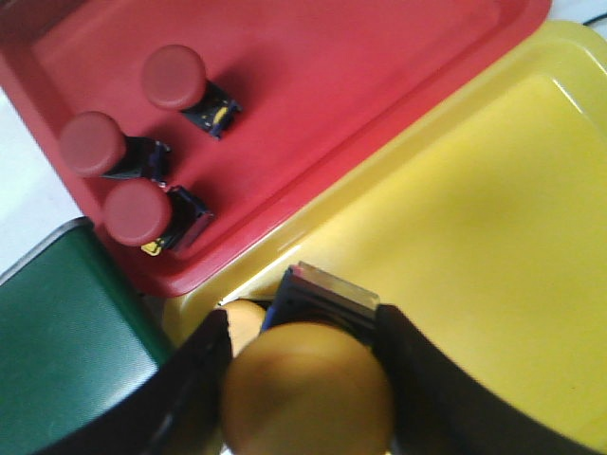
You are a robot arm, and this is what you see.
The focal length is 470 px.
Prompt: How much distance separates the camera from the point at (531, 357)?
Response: approximately 0.296 meters

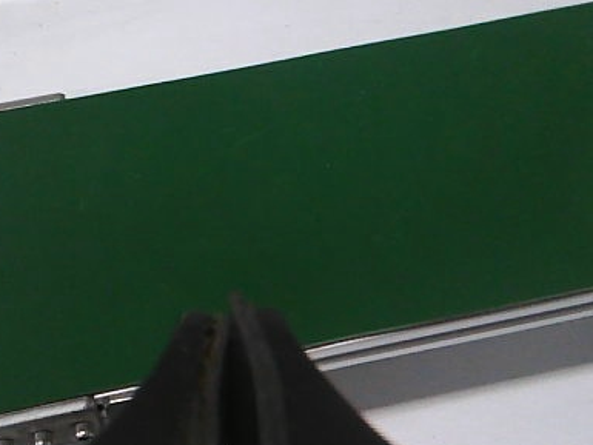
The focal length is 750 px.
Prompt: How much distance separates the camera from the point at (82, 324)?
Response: approximately 0.283 meters

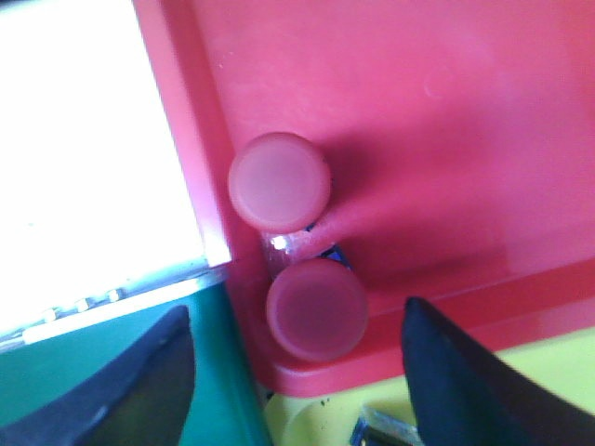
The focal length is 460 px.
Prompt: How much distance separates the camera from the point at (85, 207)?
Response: approximately 0.251 meters

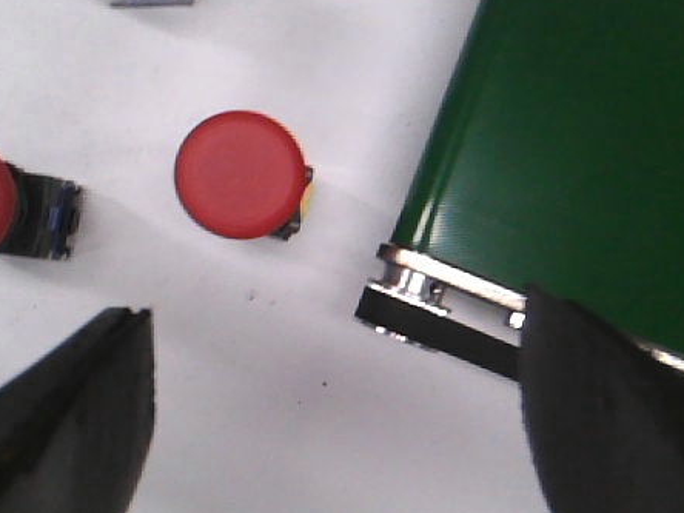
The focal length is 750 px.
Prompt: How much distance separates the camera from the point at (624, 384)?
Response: approximately 0.096 meters

